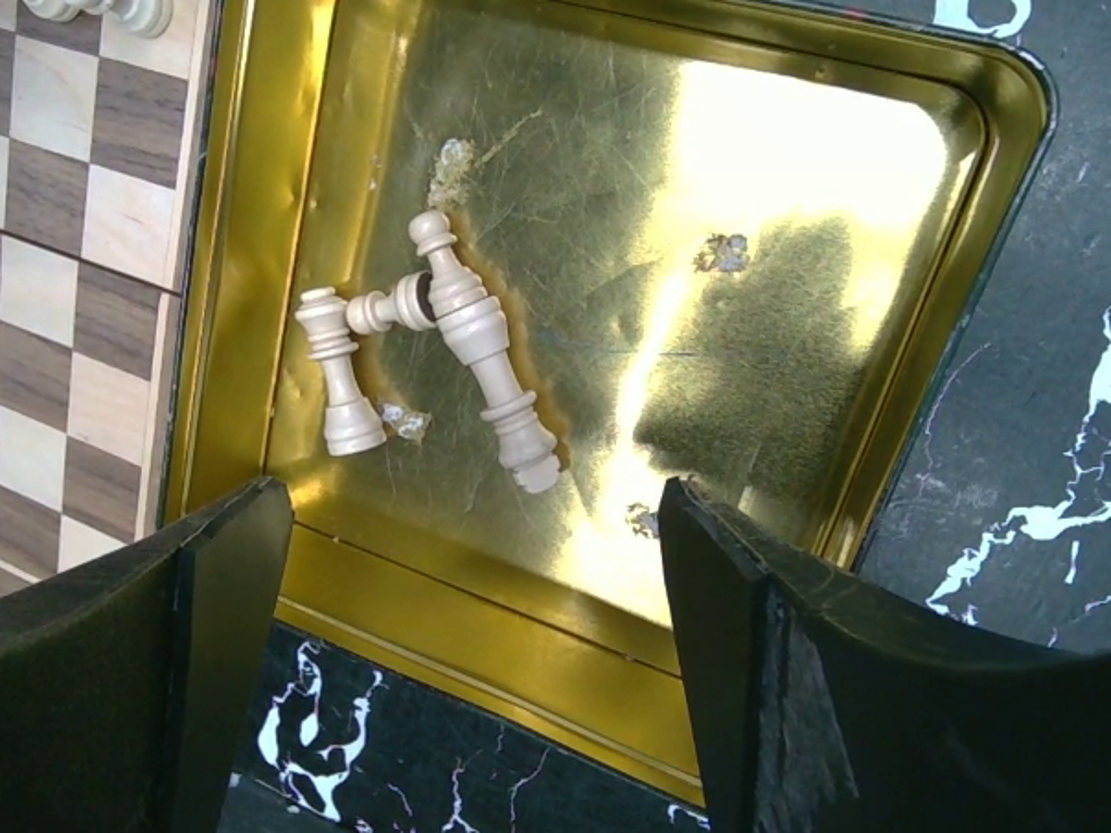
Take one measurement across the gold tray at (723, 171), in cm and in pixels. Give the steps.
Actual size ≈ 17.9 cm
Edge pixels: (210, 140), (902, 449)
Size in pixels = √((902 − 210)² + (449 − 140)²) = 758 px
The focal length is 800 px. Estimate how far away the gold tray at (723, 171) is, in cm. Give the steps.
Distance from the camera = focal length × actual size / size in pixels = 800 × 17.9 / 758 = 18.9 cm
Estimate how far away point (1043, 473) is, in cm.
19.3
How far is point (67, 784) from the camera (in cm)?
7.4
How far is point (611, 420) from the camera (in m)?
0.221
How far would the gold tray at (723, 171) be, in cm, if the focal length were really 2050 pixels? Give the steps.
Distance from the camera = focal length × actual size / size in pixels = 2050 × 17.9 / 758 = 48.4 cm
